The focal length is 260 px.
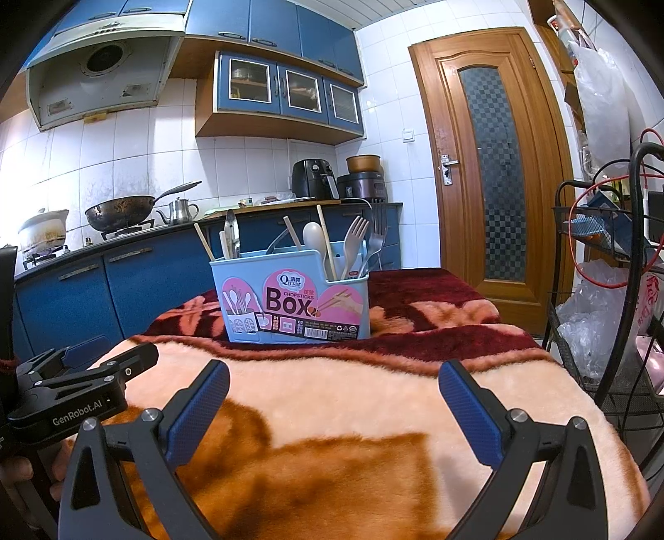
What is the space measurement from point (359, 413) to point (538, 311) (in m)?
1.487

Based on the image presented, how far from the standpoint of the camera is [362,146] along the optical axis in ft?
5.430

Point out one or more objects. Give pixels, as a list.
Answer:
- black wire rack (601, 290)

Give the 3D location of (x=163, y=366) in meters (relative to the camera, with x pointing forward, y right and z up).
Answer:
(0.247, -0.204, -0.094)

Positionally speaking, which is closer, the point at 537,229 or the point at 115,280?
the point at 115,280

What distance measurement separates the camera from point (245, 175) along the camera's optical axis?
4.396 feet

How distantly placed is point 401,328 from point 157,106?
1558 millimetres

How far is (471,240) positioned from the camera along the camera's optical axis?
127.2 cm

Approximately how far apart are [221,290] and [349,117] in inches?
65.82

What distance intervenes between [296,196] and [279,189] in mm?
218

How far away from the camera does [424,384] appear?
190 millimetres

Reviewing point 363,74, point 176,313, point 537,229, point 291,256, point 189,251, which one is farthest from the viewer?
point 363,74

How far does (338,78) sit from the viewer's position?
130.2 centimetres

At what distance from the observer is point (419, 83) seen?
3.734 feet

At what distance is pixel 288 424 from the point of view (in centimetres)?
16.7

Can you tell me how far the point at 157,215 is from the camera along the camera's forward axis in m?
1.003

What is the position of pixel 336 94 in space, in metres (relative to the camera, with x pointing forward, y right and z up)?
(1.347, 0.024, 1.296)

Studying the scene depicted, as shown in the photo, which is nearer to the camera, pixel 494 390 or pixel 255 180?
pixel 494 390
